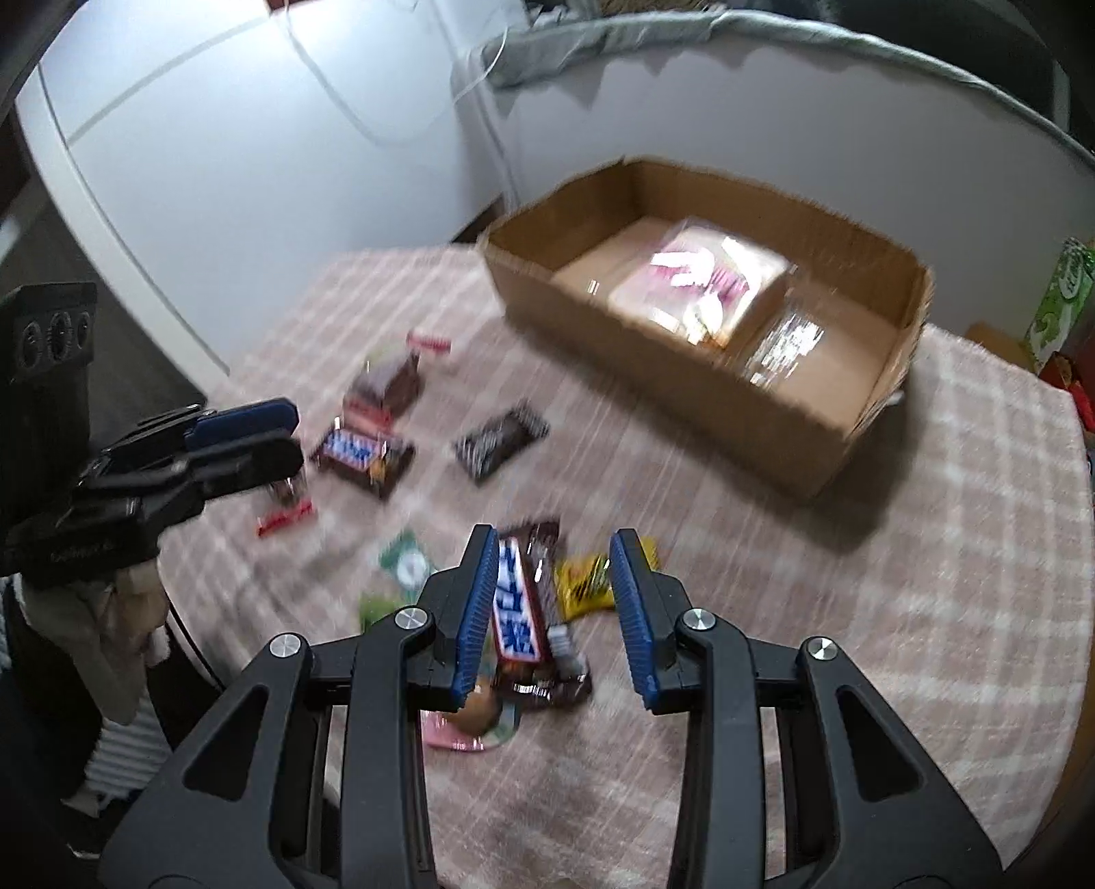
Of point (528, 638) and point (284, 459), point (528, 638) is lower.
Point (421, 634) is 11.4 cm above the table.
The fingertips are 6.4 cm off the table.
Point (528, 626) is 1.9 cm above the table.
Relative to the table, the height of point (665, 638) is 10.1 cm.
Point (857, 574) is 0.0 cm above the table.
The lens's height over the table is 18.7 cm.
